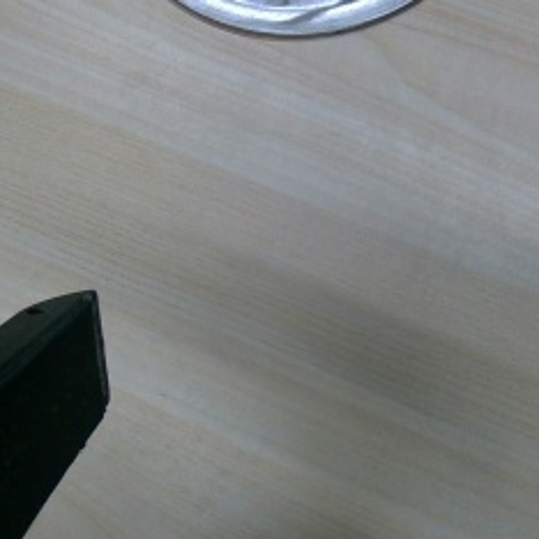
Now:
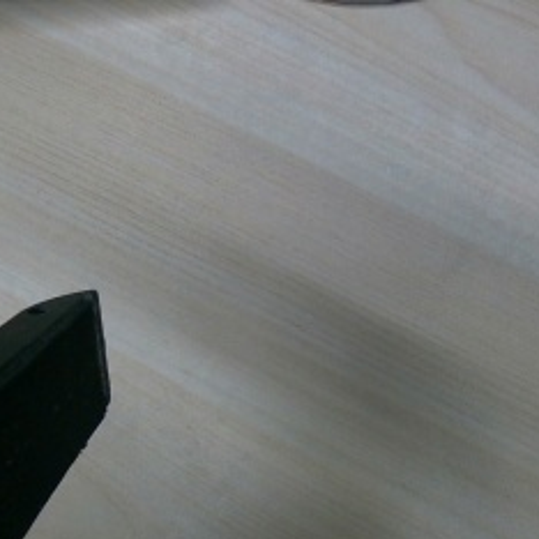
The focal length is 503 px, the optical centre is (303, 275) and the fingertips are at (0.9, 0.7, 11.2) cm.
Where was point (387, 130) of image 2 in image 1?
[338, 151]
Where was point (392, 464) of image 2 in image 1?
[366, 469]
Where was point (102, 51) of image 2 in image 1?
[69, 100]
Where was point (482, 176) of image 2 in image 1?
[431, 187]
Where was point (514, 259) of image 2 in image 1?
[468, 263]
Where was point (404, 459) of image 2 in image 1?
[377, 464]
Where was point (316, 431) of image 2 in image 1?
[290, 443]
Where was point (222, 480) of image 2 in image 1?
[203, 497]
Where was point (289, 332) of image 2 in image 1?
[258, 349]
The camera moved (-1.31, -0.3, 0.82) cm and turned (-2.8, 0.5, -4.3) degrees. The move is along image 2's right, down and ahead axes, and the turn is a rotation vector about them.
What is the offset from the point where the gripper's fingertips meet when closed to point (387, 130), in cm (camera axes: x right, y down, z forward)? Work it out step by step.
Match in image 1: (338, 151)
Lens distortion: small
Without the rotation = (338, 151) rotated by (2.8, -0.5, 4.3) degrees = (344, 128)
Disparity in x = 344 - 387 = -43 px
Pixels from centre = 344 - 303 = 41 px
Depth = (focal length · move right - pixels from centre · move ahead) / disparity = (503 · (-1.31) - 41 · 0.82) / (-43) = (-658.93 - 33.62) / (-43) = -692.55 / (-43) = 16.1 cm
Right of the camera = (x - centre x) · depth / focal length = (387 - 303) · 16.1 / 503 = 2.7 cm
Down from the camera = (y - centre y) · depth / focal length = (130 - 275) · 16.1 / 503 = -4.6 cm
Offset = (right, down, depth) - fingertips = (2.7, -4.6, 16.1) - (0.9, 0.7, 11.2) = (1.8, -5.3, 4.9) cm
Would closing now pinch that exact spot? no
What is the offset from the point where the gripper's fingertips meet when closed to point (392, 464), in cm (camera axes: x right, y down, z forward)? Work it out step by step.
Match in image 1: (366, 469)
Lens distortion: small
Without the rotation = (366, 469) rotated by (2.8, -0.5, 4.3) degrees = (347, 445)
Disparity in x = 347 - 392 = -45 px
Pixels from centre = 347 - 303 = 44 px
Depth = (focal length · move right - pixels from centre · move ahead) / disparity = (503 · (-1.31) - 44 · 0.82) / (-45) = (-658.93 - 36.08) / (-45) = -695.01 / (-45) = 15.4 cm
Right of the camera = (x - centre x) · depth / focal length = (392 - 303) · 15.4 / 503 = 2.7 cm
Down from the camera = (y - centre y) · depth / focal length = (464 - 275) · 15.4 / 503 = 5.8 cm
Offset = (right, down, depth) - fingertips = (2.7, 5.8, 15.4) - (0.9, 0.7, 11.2) = (1.8, 5.1, 4.2) cm
Would closing now pinch that exact spot? no
